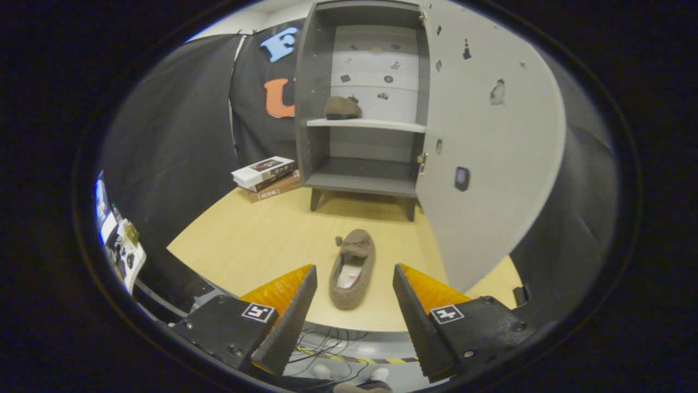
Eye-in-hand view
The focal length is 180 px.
**Question:** Give me the range from the camera to the point at (223, 243).
**Answer:** Approx. 0.426 m.

**Question:** Give me the range from the camera to the point at (404, 230).
**Answer:** Approx. 0.552 m.

**Question:** Give me the range from the camera to the point at (323, 156).
**Answer:** Approx. 0.719 m.

**Question:** Give me the range from the camera to the point at (407, 106).
**Answer:** Approx. 0.592 m.

**Question:** Give me the range from the camera to the point at (333, 259).
**Answer:** Approx. 0.426 m.

**Question:** Give me the range from the camera to the point at (331, 109).
**Answer:** Approx. 0.451 m.

**Question:** How much distance separates the camera from the point at (213, 260)?
**Answer:** Approx. 0.348 m.

**Question:** Straight-line distance, the point at (213, 260) to the point at (407, 106)?
**Answer:** Approx. 0.918 m.

